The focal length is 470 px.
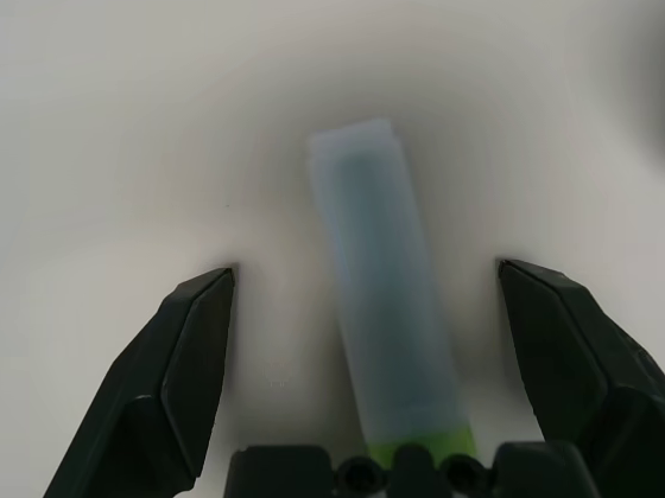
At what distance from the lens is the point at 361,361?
0.401 feet

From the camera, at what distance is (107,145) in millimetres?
133

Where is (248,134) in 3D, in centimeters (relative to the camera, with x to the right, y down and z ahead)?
(-2.3, -3.1, 13.0)

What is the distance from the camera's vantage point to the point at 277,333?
123 millimetres

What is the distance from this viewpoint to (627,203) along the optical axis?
118 millimetres

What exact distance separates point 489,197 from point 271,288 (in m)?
0.062

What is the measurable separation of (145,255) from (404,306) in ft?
0.234

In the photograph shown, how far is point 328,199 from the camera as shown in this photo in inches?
4.98

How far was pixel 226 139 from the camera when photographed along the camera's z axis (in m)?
0.130

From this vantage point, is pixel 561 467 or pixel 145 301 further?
pixel 145 301

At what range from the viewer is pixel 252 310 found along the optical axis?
0.125 metres

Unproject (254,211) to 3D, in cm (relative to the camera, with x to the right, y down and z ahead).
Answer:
(-2.1, -1.0, 12.7)

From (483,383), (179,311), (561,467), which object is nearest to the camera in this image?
(561,467)

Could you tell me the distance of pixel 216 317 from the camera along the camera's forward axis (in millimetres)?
110

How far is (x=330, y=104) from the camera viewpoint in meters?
0.128

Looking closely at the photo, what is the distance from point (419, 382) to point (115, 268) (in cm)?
8.8

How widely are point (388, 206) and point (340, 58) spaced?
43mm

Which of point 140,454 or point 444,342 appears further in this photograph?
point 444,342

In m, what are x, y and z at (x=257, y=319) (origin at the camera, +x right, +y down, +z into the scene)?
(-0.020, 0.019, 0.124)

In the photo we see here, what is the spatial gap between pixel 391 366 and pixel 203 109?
0.087 meters

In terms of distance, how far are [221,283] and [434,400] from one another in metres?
0.061

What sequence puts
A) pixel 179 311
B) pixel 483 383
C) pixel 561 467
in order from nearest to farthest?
pixel 561 467, pixel 179 311, pixel 483 383
